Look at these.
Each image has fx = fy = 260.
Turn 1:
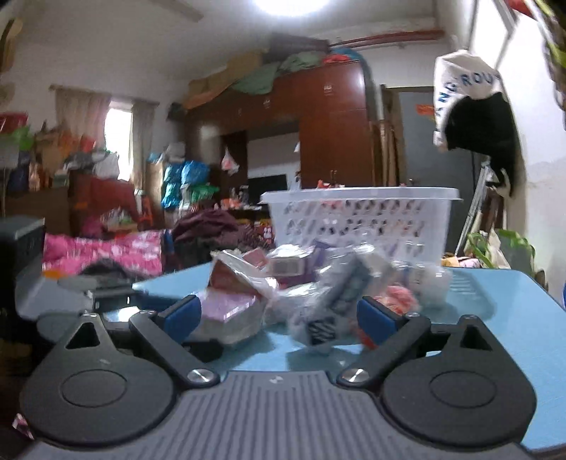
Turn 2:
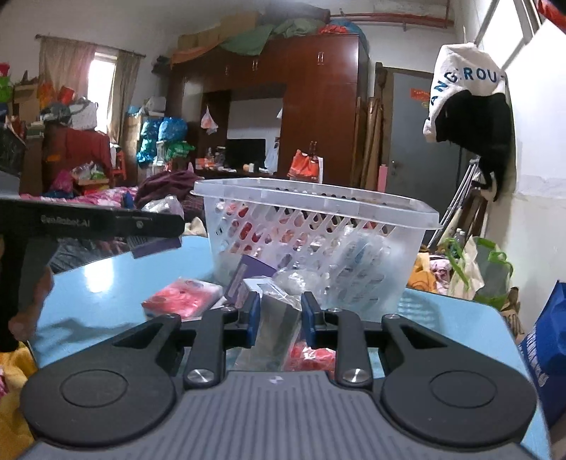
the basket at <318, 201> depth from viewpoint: 0.24 m.
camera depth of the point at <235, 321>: 0.10 m.
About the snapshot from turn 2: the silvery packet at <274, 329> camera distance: 0.13 m.
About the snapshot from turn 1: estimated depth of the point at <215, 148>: 3.43 m.
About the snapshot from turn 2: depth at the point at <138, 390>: 0.05 m.
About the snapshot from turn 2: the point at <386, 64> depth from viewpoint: 2.39 m.
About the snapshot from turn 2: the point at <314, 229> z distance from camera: 0.26 m.
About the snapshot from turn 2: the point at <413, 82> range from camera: 2.15 m.
